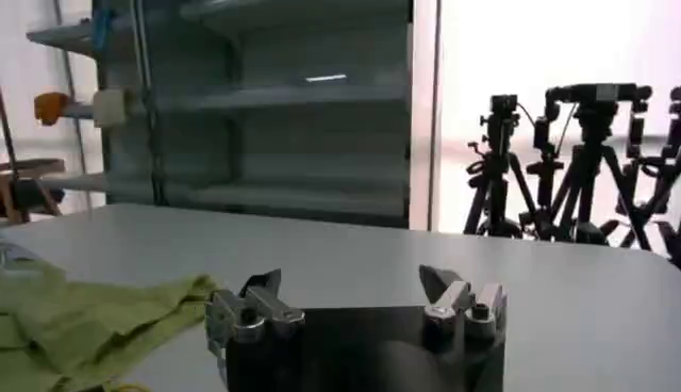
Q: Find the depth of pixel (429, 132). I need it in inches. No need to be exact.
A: 53 inches
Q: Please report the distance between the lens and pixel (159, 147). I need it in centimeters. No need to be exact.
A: 130 centimeters
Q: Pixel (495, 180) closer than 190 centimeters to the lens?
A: yes
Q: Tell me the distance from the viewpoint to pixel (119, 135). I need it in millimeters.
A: 1966 millimeters
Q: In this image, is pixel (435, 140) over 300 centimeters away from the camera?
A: no
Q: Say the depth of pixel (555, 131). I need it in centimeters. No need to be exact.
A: 117 centimeters
